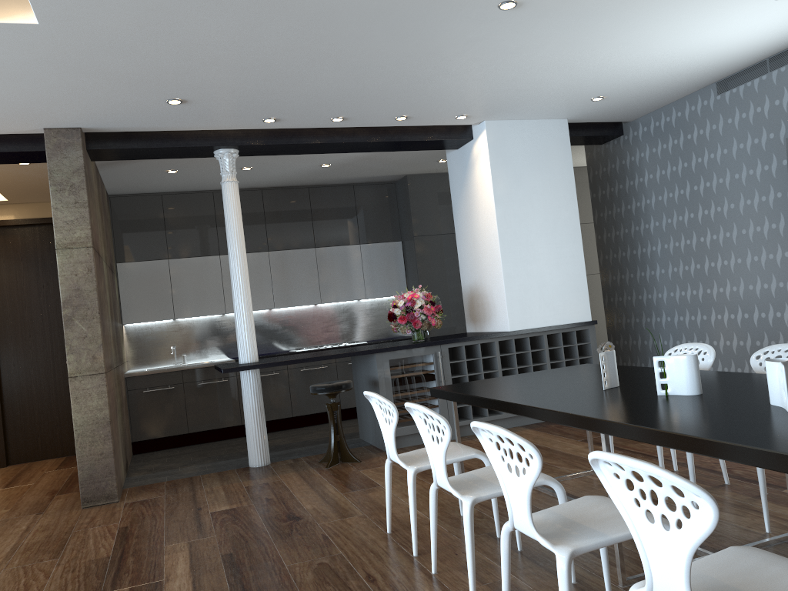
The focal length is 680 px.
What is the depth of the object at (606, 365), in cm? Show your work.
Opposite edges: (605, 342), (611, 387)
True span ≈ 23.8 cm
Apparent span = sqrt((611 - 605)^2 + (387 - 342)^2) = 45 px
Depth = focal length * true span / apparent span = 680 * 23.8 / 45 = 359.6 cm
